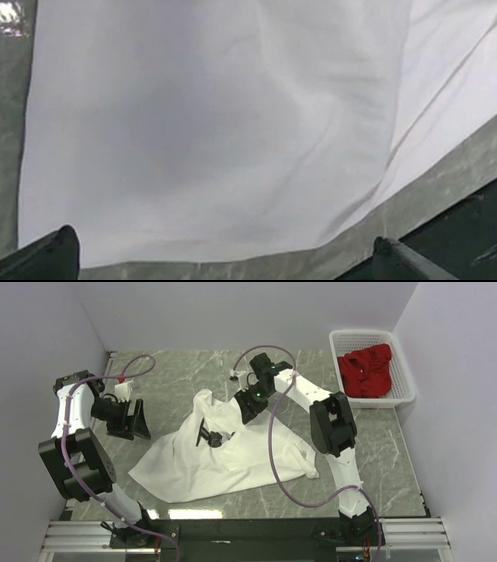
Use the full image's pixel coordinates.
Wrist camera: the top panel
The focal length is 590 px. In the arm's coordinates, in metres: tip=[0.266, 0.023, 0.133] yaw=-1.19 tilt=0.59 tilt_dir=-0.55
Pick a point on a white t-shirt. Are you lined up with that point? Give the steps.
White t-shirt: pixel (221, 41)
Where the gripper would land: (91, 81)
Offset right in the image ≈ 0.061 m
Offset up in the image ≈ 0.008 m
Image right, in the arm's axes = (cos(yaw), sin(yaw)) = (cos(-1.19), sin(-1.19)) = (0.372, -0.928)
Image up, in the arm's axes = (-sin(yaw), cos(yaw)) = (0.928, 0.372)
Move = offset right · image right + offset up · image up = 0.061 · (0.372, -0.928) + 0.008 · (0.928, 0.372) = (0.030, -0.054) m
Goal = tip + move = (0.266, 0.023) + (0.030, -0.054) = (0.296, -0.031) m
Length of the move = √(0.030² + (-0.054)²) = 0.062 m
Lined up (within 0.02 m)? 0.062 ≥ 0.02, so no
